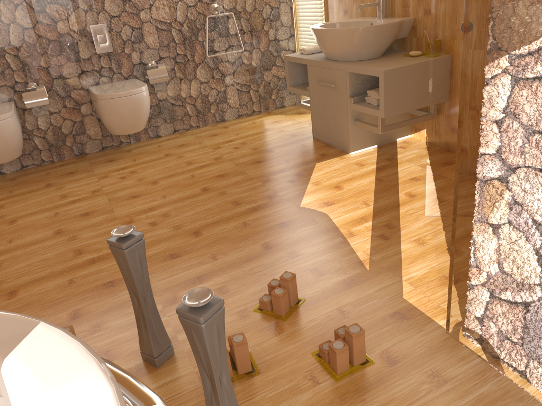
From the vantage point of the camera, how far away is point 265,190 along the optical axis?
2687 millimetres

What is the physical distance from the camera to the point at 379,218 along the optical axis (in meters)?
2.23

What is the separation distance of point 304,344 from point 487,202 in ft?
2.36

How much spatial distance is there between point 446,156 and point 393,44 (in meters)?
1.42

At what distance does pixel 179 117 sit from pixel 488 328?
10.3 feet

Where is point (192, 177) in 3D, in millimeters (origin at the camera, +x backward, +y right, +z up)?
(-3011, -504, 165)

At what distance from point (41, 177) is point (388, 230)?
2.51 metres

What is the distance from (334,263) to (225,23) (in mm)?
2658

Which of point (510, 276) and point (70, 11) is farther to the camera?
point (70, 11)

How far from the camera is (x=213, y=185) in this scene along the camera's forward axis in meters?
2.84

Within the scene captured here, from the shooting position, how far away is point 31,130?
3468 mm

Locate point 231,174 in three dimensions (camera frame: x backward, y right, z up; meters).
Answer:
(-2.97, -0.25, 0.18)

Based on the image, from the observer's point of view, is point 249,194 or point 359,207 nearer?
point 359,207

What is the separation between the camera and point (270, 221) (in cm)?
233

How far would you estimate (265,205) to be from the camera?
2510 mm

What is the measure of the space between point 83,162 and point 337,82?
1.99 metres

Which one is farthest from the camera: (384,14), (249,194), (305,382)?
(384,14)

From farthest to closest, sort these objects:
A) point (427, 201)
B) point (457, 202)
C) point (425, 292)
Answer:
point (427, 201)
point (425, 292)
point (457, 202)

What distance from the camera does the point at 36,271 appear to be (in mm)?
2145

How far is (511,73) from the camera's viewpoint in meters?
1.03

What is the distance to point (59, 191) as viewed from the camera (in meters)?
3.06

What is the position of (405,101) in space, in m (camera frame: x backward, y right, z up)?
(-2.69, 0.77, 0.58)
